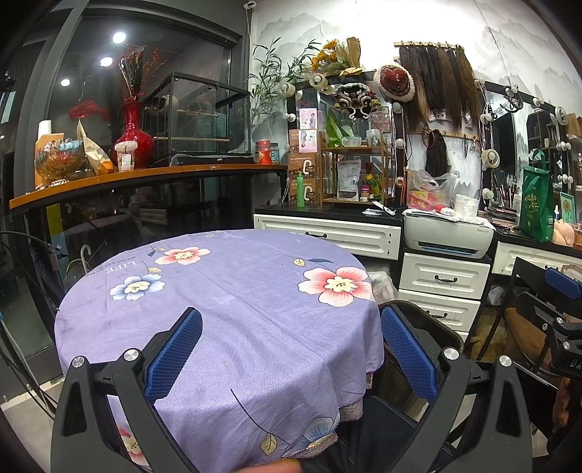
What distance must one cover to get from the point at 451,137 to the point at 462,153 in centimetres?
11.1

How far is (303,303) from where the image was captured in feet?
1.221

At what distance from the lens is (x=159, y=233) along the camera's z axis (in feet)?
6.240

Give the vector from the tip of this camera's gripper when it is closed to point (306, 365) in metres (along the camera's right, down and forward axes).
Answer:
(0.018, 0.106, 0.105)

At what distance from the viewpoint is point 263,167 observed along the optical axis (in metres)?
1.294

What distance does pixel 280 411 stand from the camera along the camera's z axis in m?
0.200

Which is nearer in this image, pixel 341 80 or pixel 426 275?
pixel 426 275

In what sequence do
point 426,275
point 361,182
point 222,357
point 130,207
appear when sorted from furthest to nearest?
1. point 130,207
2. point 361,182
3. point 426,275
4. point 222,357

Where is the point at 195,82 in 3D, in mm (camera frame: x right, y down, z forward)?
(-531, -904, 909)

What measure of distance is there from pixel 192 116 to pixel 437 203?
133.3 centimetres

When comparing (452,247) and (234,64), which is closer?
(452,247)

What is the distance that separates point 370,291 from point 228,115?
5.483ft

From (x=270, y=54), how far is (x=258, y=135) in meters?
0.685

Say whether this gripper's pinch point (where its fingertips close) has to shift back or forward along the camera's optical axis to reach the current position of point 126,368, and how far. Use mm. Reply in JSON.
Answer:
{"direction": "back", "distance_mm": 73}

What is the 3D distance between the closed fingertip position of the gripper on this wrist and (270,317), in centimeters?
22.0

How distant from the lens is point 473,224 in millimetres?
667

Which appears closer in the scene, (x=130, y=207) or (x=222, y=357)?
(x=222, y=357)

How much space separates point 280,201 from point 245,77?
1.104 metres

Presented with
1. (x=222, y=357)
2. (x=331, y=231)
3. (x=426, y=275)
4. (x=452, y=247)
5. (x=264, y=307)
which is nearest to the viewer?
(x=222, y=357)

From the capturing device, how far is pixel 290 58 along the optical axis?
1.194 metres

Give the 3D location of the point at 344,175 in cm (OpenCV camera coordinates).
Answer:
(29.4, -38.3, 117.5)

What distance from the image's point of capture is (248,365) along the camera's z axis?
0.234 meters

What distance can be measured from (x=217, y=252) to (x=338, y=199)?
0.806 metres

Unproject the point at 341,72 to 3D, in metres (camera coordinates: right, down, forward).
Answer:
(0.291, -0.992, 0.982)

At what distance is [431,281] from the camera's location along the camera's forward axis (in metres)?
0.853

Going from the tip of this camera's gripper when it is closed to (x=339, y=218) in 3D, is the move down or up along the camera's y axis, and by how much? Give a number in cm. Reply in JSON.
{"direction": "up", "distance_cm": 16.1}

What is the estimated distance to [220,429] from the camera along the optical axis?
167 millimetres
